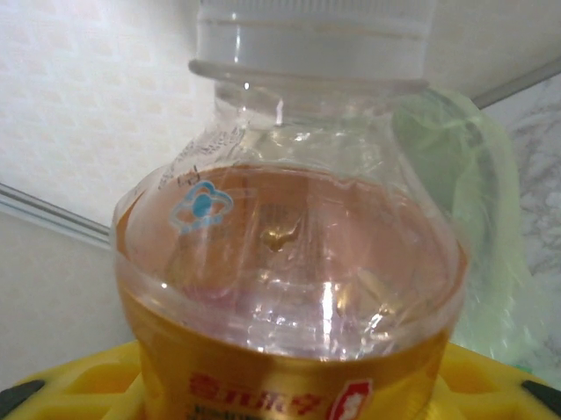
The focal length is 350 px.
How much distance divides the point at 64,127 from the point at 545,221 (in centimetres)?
71.0

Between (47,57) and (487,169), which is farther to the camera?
(47,57)

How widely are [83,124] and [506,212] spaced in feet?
1.94

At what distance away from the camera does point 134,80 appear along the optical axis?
1.621 feet

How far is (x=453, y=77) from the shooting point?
0.53 metres

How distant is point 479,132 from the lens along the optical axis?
221 millimetres

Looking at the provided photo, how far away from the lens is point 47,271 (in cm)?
72.2

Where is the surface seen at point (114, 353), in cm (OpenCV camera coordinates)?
(-3.6, 3.1, 7.4)

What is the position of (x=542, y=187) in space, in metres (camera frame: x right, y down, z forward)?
(0.339, -0.029, 0.443)

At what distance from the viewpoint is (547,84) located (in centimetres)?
49.5

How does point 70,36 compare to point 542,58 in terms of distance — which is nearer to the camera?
point 70,36

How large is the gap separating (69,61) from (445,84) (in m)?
0.55

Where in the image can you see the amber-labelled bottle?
[289,289]

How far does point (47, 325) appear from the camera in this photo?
68.4 cm

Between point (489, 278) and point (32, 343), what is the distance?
2.566ft

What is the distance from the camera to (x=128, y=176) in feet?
2.22

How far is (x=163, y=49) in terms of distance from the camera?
458mm

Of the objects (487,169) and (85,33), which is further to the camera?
(85,33)
